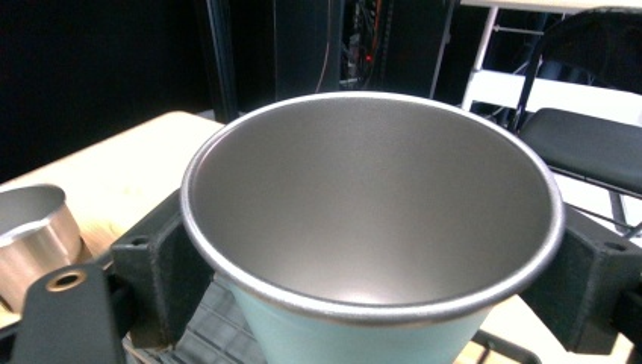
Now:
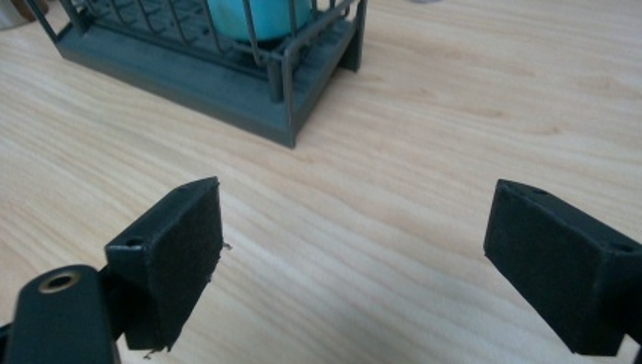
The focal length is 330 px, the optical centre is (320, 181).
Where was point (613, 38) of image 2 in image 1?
out of view
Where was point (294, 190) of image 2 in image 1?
out of view
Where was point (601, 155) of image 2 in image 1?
out of view
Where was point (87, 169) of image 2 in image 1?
out of view
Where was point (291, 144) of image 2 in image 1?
out of view
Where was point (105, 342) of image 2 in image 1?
on the gripper
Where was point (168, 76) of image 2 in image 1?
out of view
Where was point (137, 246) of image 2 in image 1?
on the gripper
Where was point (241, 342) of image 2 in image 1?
out of view
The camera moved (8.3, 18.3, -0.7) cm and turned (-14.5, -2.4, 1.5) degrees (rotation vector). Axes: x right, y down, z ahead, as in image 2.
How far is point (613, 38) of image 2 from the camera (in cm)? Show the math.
Match in image 1: out of view, so can't triangulate
Depth by eye ≈ 27.0 cm
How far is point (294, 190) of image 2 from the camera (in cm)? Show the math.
Match in image 1: out of view, so can't triangulate
Depth by eye ≈ 17.6 cm
